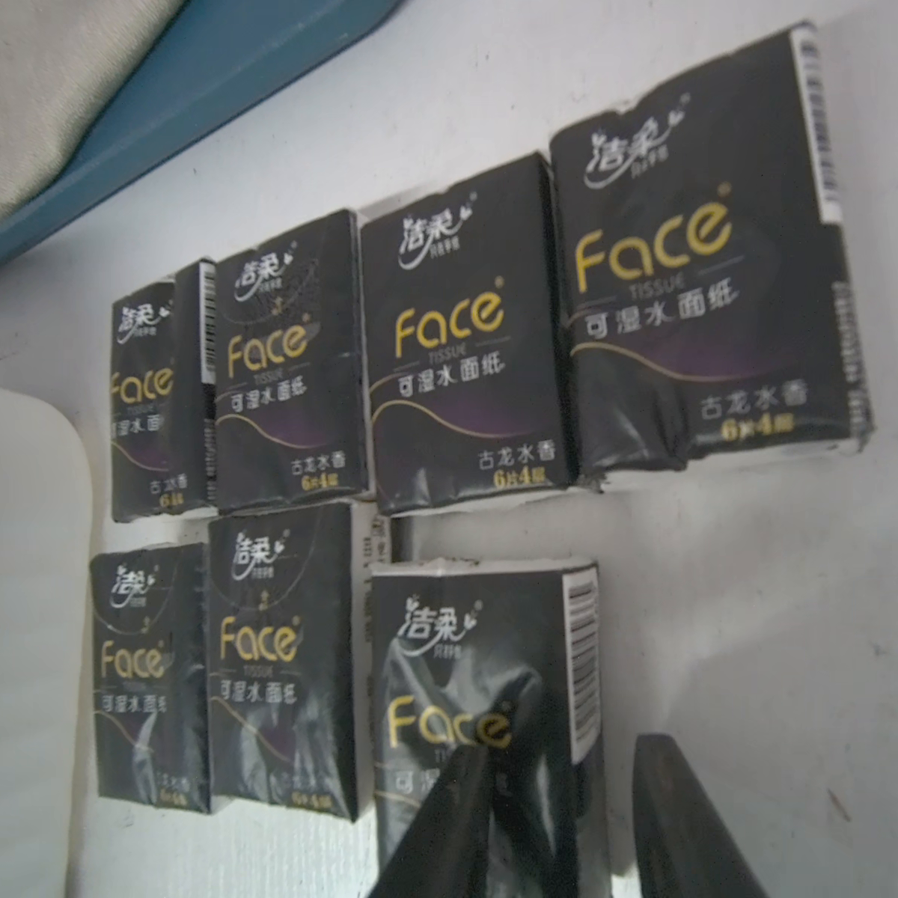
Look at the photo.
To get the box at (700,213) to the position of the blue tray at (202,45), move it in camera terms 0.133 m to the left, 0.089 m up and 0.081 m forward.
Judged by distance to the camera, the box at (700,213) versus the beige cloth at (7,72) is closer.
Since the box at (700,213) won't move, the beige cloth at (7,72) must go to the right in the image to meet it.
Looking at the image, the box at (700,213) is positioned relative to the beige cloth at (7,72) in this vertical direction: down.
